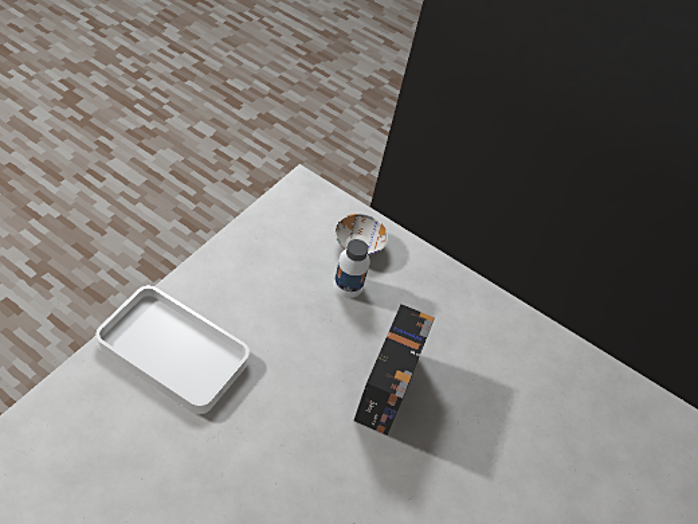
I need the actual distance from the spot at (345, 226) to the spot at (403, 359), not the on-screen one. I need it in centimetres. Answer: 30
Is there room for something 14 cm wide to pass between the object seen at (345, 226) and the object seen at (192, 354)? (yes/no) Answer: yes
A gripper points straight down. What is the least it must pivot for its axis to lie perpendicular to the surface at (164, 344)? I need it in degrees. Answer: 0
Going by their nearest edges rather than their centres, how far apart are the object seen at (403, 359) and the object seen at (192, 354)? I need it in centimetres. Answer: 16
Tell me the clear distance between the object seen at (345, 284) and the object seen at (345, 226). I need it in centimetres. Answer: 2
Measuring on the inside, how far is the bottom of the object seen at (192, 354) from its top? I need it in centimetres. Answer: 2
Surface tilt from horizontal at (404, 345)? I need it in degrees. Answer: 0
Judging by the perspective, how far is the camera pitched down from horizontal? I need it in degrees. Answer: 50
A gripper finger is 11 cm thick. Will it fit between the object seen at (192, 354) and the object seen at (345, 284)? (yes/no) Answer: yes
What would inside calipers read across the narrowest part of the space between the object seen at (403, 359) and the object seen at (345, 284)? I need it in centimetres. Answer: 9
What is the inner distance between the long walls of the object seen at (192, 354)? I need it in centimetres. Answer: 11
